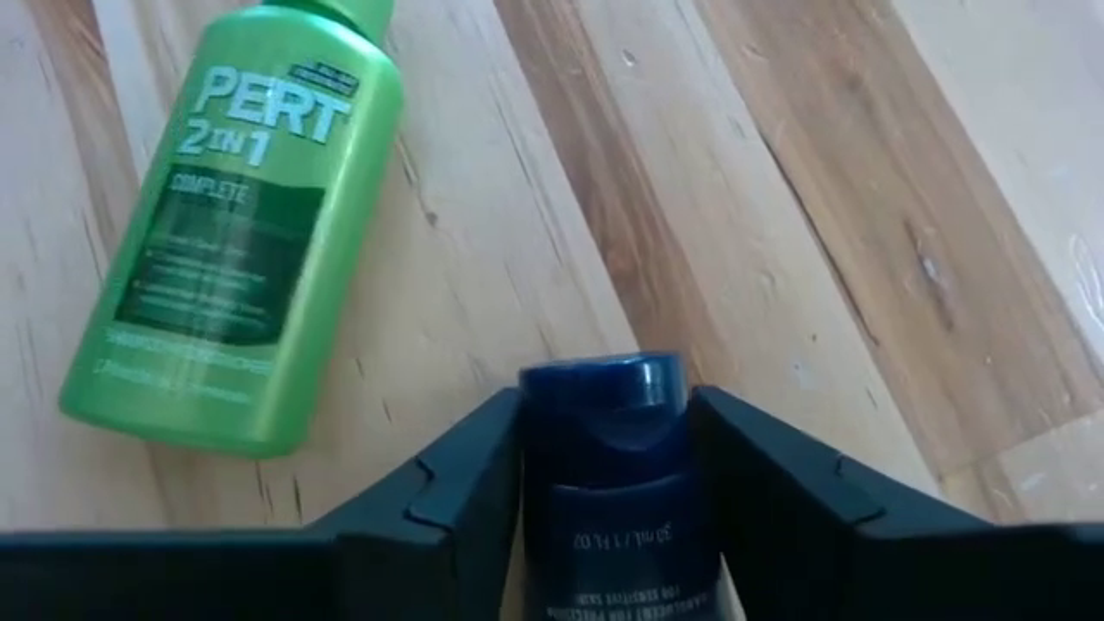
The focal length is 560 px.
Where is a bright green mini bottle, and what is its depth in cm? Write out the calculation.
Location: (197, 370)
Opposite edges: (143, 182), (358, 246)
Span in the image = √((358 - 143)² + (246 - 182)²) = 224 px
Actual span ≈ 3.7 cm
Distance = focal length × actual span / span in the image = 560 × 3.7 / 224 = 9.2 cm
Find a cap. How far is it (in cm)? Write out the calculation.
Location: (604, 404)
Opposite edges: (523, 428), (683, 416)
Span in the image = √((683 - 523)² + (428 - 416)²) = 160 px
Actual span ≈ 2.6 cm
Distance = focal length × actual span / span in the image = 560 × 2.6 / 160 = 9.1 cm
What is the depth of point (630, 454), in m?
0.08
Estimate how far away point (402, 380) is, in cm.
10.7
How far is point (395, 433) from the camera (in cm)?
10.5
